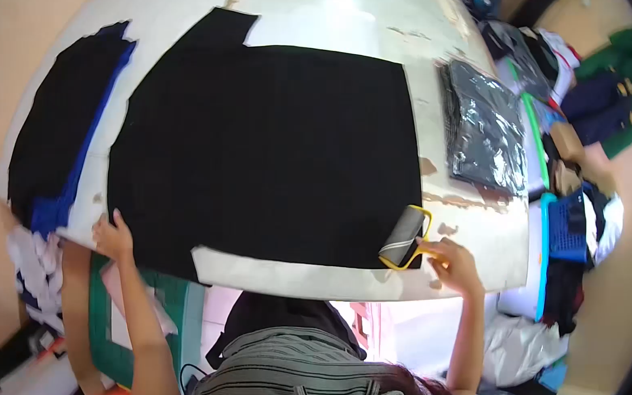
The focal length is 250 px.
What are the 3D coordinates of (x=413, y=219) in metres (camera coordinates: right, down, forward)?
(0.172, 0.039, 0.413)

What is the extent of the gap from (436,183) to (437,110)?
197mm

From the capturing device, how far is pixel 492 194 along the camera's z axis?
54.0cm

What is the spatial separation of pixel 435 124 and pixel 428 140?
5.7cm

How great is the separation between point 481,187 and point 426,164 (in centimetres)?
18.1

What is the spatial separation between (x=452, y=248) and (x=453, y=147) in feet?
0.90

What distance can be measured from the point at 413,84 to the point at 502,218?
42.3 centimetres

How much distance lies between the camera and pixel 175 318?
0.70m

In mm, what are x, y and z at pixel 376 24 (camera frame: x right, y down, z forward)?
(203, -536, 628)

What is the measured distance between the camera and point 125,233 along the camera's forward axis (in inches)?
15.02

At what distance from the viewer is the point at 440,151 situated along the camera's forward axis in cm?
53.3

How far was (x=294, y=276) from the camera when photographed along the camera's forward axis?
435 mm

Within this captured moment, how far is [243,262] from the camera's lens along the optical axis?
0.43 meters

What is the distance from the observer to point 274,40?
546mm

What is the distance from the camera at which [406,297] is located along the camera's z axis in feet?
1.52

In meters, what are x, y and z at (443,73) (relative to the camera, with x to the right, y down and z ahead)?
(0.367, -0.343, 0.574)

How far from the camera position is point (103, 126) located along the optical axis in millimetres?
442
